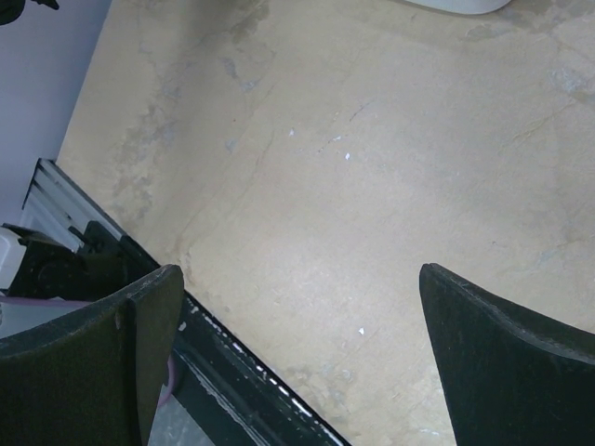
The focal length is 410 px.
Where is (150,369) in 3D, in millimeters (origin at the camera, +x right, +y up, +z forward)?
(-43, -43, 118)

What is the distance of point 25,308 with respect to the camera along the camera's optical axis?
2.243ft

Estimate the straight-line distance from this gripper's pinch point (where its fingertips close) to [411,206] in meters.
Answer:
0.23

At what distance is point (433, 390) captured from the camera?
1.097ft

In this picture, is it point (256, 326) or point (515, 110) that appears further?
point (256, 326)

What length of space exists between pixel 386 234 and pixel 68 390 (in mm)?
314

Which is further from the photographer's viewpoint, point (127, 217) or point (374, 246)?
point (127, 217)

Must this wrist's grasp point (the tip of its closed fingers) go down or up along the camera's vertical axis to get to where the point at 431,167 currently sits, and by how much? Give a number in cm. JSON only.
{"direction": "up", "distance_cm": 6.5}

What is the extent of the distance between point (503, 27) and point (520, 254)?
0.601 feet

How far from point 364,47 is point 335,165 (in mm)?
116

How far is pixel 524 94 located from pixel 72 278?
48.5 centimetres

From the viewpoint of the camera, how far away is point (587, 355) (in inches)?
2.55

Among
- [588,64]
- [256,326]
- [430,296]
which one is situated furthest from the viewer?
[256,326]

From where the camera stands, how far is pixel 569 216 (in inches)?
11.48

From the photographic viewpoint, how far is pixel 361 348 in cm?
37.1

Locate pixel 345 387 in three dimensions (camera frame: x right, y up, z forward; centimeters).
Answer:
(4.5, -15.6, 37.7)

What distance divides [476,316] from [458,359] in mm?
19

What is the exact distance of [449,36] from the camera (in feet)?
1.13

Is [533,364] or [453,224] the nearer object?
[533,364]

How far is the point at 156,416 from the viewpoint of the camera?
0.50 m

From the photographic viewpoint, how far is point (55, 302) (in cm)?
45.4

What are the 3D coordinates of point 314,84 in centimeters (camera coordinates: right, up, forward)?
(1.8, 14.2, 41.5)

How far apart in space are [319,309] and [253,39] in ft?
1.02

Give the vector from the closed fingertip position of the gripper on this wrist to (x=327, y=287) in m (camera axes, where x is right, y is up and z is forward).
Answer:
(0.028, -0.045, 0.244)

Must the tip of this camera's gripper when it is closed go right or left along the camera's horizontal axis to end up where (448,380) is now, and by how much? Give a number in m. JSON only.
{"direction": "right", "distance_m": 0.045}

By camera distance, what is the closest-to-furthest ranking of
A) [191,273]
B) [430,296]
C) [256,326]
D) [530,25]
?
1. [430,296]
2. [530,25]
3. [256,326]
4. [191,273]

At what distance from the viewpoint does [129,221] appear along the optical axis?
0.56 m
